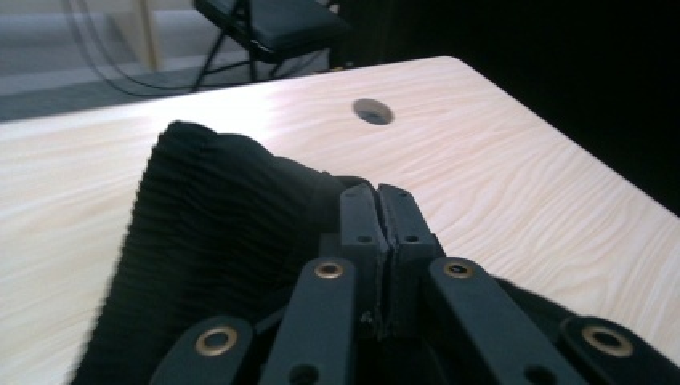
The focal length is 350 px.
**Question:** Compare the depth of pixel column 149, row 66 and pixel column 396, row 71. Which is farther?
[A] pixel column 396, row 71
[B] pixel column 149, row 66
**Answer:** B

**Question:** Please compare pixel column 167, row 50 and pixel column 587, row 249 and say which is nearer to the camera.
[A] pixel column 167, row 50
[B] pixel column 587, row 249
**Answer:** B

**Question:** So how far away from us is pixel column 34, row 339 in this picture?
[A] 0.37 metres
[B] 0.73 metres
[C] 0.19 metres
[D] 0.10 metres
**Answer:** C

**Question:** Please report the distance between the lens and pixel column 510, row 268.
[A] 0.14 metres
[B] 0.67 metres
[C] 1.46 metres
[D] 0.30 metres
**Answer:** D

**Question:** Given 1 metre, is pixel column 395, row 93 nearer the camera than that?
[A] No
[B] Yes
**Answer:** B

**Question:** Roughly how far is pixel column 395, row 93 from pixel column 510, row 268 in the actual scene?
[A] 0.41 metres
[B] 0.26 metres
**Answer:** B

